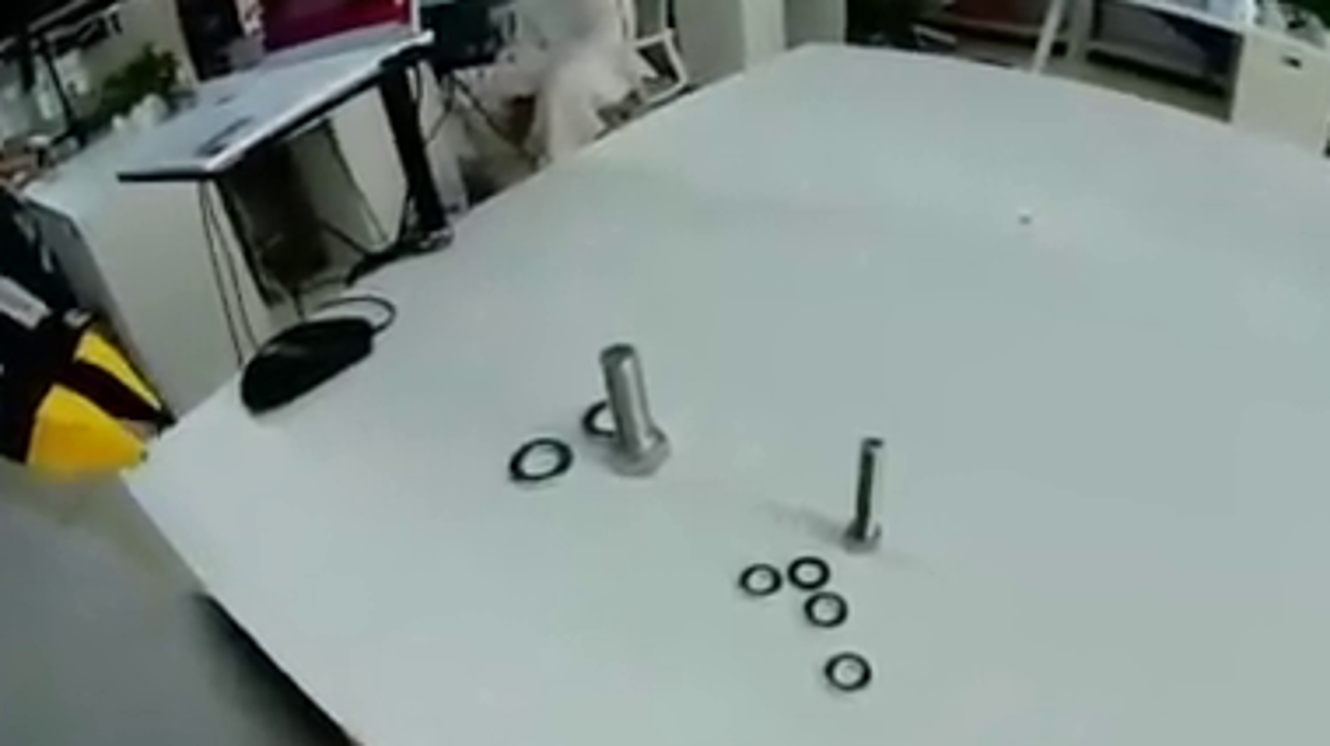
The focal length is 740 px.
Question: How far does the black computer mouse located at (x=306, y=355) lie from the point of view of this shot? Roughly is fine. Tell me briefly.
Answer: Approximately 0.49m.

